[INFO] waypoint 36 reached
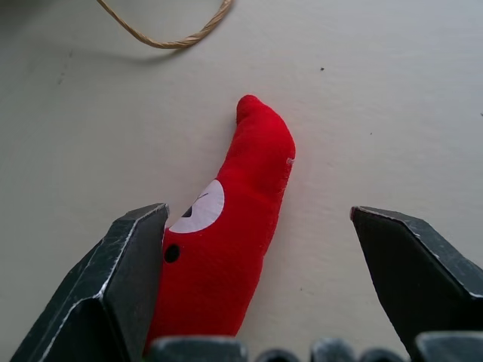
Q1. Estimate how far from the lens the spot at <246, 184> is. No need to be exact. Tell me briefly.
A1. About 0.12 metres.

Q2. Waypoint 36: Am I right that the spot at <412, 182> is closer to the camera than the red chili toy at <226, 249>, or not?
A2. No.

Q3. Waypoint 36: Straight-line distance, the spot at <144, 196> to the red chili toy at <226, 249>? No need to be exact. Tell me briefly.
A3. Just about 0.06 metres.

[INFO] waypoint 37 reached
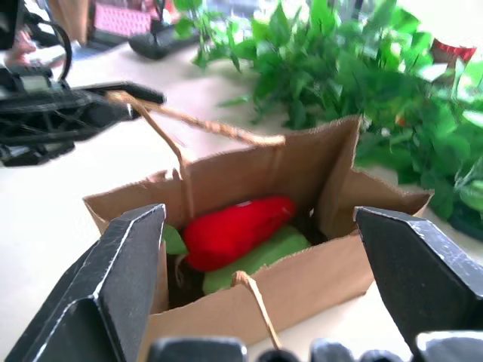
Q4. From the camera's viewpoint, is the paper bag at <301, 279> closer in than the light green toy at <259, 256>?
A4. Yes.

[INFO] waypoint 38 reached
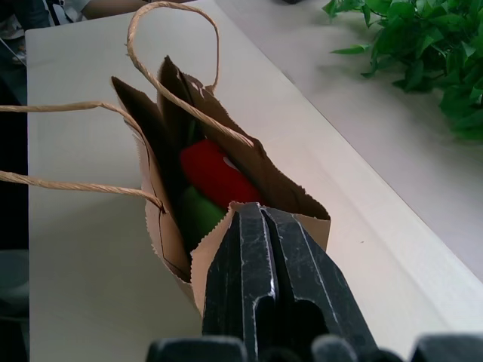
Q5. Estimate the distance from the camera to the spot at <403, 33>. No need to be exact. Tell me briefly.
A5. Roughly 0.42 metres.

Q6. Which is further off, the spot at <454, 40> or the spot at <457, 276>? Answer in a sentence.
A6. It's the spot at <454, 40>.

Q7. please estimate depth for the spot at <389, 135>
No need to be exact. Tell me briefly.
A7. Roughly 0.38 metres from the viewpoint.

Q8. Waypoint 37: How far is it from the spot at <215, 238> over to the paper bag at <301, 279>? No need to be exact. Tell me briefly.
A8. Straight line: 0.08 metres.

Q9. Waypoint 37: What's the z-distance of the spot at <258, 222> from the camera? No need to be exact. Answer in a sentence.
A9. Its depth is about 0.26 metres.

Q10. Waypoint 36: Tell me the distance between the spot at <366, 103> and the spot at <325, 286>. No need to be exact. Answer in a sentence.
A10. My estimate is 0.09 metres.

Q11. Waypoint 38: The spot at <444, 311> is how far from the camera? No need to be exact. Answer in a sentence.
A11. Its depth is about 0.25 metres.

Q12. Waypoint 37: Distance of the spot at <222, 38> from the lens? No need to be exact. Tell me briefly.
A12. Maybe 0.60 metres.

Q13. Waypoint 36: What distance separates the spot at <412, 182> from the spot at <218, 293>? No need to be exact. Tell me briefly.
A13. Around 0.10 metres, point to point.

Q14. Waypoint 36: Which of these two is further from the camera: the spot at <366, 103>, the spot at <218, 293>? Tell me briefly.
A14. The spot at <366, 103>.

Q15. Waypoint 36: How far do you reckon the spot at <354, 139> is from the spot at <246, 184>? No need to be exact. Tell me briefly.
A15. roughly 0.06 metres

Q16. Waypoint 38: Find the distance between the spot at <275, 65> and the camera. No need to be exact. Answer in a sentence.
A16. It's about 0.47 metres away.

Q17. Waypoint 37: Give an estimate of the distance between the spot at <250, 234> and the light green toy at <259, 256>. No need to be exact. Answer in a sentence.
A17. They're about 0.02 metres apart.

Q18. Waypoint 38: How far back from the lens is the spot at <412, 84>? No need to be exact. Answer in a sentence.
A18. That's 0.42 metres.

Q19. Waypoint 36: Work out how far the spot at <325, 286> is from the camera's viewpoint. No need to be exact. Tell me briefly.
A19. Looks like 0.13 metres.

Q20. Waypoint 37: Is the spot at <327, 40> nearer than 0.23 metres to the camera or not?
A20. No.

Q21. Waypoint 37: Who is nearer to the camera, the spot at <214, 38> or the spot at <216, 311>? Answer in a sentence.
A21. The spot at <216, 311> is closest.

